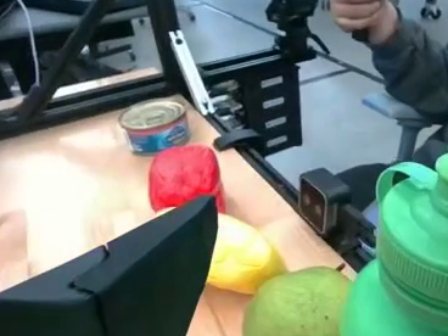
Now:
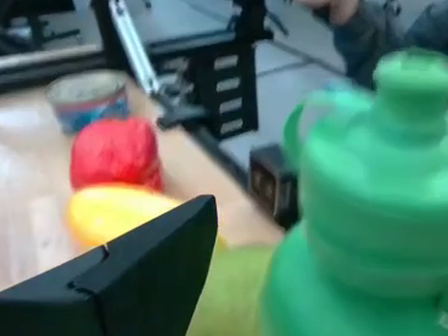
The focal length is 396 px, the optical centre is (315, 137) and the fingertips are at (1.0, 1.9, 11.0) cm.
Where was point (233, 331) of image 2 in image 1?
out of view
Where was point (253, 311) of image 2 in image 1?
[322, 330]
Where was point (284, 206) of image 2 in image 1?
[332, 225]
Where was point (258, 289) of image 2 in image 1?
[333, 313]
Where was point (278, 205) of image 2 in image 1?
[326, 224]
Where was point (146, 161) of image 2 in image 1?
[211, 184]
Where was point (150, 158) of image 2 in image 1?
[214, 182]
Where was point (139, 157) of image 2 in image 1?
[205, 181]
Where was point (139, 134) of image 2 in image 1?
[204, 160]
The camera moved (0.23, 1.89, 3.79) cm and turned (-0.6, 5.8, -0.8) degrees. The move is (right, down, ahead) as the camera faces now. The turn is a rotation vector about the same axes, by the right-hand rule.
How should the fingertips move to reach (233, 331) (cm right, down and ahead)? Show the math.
Match in image 1: out of view, so can't triangulate
Estimated depth ~ 17.4 cm
Right of the camera = (x - centre x) * depth / focal length = (233 - 315) * 17.4 / 396 = -3.6 cm
Down from the camera = (y - centre y) * depth / focal length = (331 - 137) * 17.4 / 396 = 8.5 cm
From the fingertips = (right, down, depth) - fingertips = (-3.6, 8.5, 17.4) - (1.0, 1.9, 11.0) = (-4.6, 6.6, 6.4) cm
Between the fingers? no
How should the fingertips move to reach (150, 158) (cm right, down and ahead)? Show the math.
Match in image 1: (214, 182)
Lens distortion: small
Without the rotation = (214, 182) rotated by (0.6, -5.8, 0.8) degrees = (170, 177)
Parallax in x = 170 - 150 = 20 px
Pixels from centre = 170 - 315 = -145 px
Depth = (focal length * move right - pixels from centre * move ahead) / parallax = (396 * 0.23 - (-145) * 3.79) / 20 = (91.08 - (-549.55)) / 20 = 640.63 / 20 = 32.0 cm
Right of the camera ~ -13.5 cm
Down from the camera ~ 1.7 cm
From the fingertips = (right, down, depth) - fingertips = (-13.5, 1.7, 32.0) - (1.0, 1.9, 11.0) = (-14.5, -0.2, 21.0) cm
Between the fingers? no
